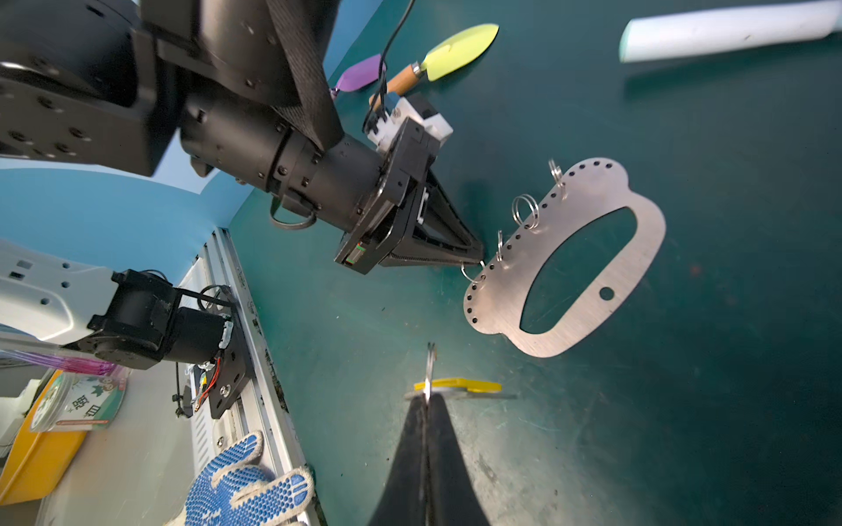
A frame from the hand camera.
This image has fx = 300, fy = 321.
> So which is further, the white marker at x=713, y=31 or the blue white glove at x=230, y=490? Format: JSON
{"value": "blue white glove"}
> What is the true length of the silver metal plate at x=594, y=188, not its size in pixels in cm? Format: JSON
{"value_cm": 12.4}
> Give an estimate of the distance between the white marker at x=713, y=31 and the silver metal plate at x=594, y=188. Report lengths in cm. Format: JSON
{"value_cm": 11.2}
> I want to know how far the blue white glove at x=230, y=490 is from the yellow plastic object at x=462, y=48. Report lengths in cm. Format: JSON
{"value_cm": 49.4}
